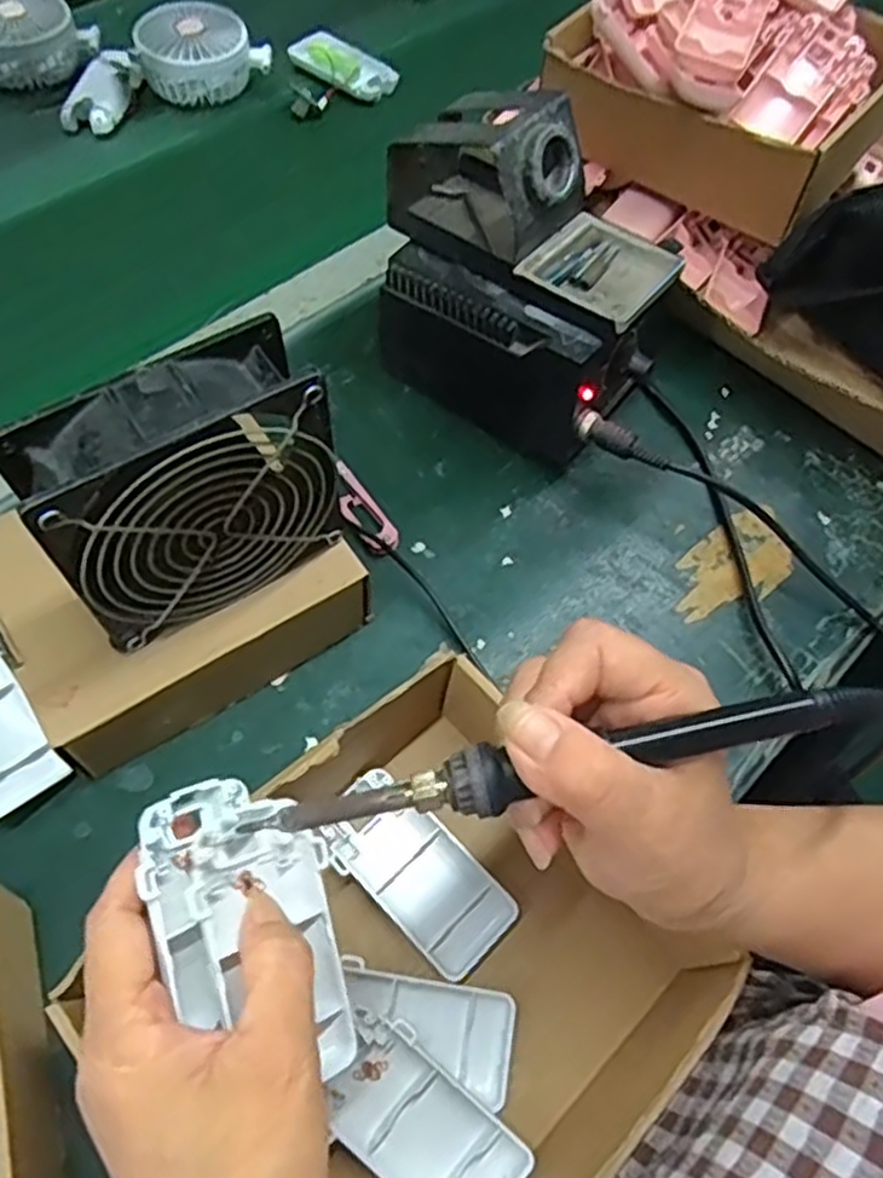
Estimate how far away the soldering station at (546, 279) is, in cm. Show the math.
Opposite edges: (546, 89), (546, 465)
Physical size ≈ 22.2 cm
Size in pixels = 465 − 89 = 376 px
Focal length ≈ 820 px
Depth = focal length × physical size ÷ size in pixels = 820 × 22.2 ÷ 376 = 48.4 cm
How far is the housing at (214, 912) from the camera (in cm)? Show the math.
Opposite edges: (278, 800), (325, 1083)
Physical size ≈ 9.7 cm
Size in pixels = √((325 − 278)² + (1083 − 800)²) = 287 px
Depth = focal length × physical size ÷ size in pixels = 820 × 9.7 ÷ 287 = 27.7 cm
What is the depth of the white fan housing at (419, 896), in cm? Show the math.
Opposite edges: (323, 828), (469, 975)
Physical size ≈ 9.6 cm
Size in pixels = √((469 − 323)² + (975 − 828)²) = 207 px
Depth = focal length × physical size ÷ size in pixels = 820 × 9.6 ÷ 207 = 38.0 cm
